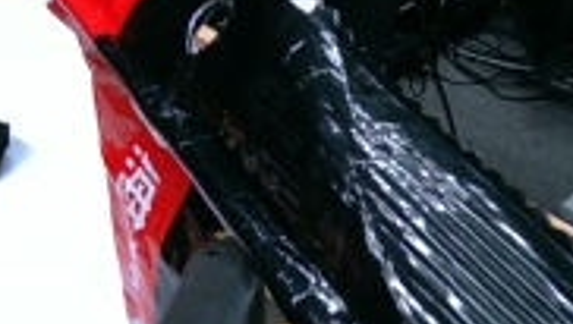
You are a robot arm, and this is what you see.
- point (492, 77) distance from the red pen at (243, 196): Red pen not visible
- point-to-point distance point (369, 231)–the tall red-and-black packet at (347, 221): 1.0 cm
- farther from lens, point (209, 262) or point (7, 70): Point (7, 70)
